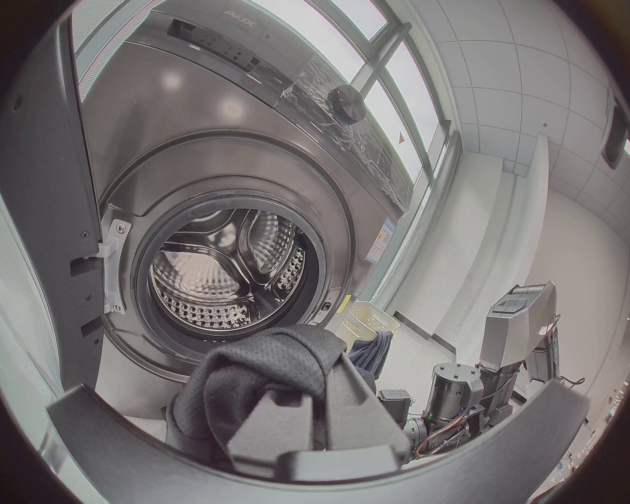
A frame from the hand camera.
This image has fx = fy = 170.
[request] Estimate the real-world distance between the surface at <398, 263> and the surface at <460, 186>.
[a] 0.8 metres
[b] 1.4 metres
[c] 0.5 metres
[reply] b
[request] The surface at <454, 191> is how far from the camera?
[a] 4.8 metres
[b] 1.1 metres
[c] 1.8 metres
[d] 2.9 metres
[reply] c
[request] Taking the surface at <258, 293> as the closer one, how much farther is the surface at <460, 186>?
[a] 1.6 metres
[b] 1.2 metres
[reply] b
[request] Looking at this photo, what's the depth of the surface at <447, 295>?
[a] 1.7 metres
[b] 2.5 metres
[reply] a
